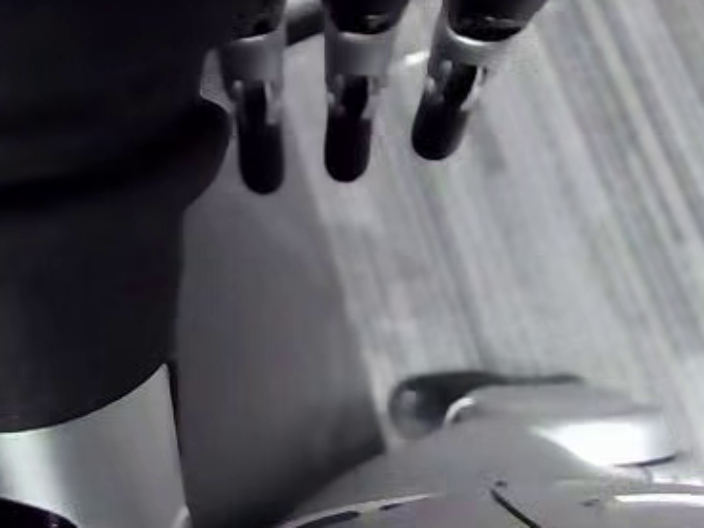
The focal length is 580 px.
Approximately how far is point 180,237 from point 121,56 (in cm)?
2.1

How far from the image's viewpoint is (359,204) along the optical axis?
2.083ft

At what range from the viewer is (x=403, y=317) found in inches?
23.66

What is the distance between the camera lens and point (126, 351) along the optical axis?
6.2 centimetres

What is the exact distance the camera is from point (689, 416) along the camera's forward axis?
1.725ft

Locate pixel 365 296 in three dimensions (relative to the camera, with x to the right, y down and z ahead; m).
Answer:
(0.014, 0.033, 0.614)

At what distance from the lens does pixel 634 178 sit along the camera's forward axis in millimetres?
572

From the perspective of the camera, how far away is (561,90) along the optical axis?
606mm

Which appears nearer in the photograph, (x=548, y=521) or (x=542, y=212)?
(x=548, y=521)

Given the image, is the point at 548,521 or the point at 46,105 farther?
the point at 548,521

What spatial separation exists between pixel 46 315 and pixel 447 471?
144 millimetres

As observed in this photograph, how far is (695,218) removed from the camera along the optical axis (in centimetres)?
55.3

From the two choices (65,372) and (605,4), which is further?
(605,4)

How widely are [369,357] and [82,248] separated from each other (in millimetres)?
557

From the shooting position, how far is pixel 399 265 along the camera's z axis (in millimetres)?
612

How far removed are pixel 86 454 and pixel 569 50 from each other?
656mm

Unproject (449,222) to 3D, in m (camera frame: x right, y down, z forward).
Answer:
(0.103, -0.046, 0.608)

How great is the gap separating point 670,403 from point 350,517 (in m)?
0.492

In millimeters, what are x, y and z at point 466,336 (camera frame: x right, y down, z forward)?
(115, 72, 583)

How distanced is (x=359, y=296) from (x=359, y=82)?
0.486 metres

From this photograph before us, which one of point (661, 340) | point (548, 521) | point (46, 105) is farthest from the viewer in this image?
point (661, 340)

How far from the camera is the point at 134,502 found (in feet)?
0.235

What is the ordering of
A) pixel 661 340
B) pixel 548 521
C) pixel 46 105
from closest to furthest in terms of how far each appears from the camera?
pixel 46 105 → pixel 548 521 → pixel 661 340
